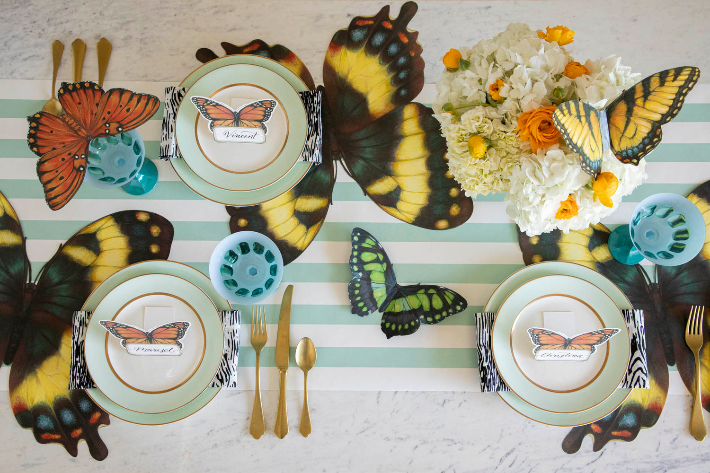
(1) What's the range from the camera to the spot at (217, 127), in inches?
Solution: 31.2 inches.
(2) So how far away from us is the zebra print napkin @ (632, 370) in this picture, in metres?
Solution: 0.783 metres.
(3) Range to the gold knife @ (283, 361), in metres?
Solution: 0.803 metres.
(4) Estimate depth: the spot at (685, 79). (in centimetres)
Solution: 56.6 centimetres.
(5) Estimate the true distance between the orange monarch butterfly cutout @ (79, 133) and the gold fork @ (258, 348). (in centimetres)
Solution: 42.1 centimetres.
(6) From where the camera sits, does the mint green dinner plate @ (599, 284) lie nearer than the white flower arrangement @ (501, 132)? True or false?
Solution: False.
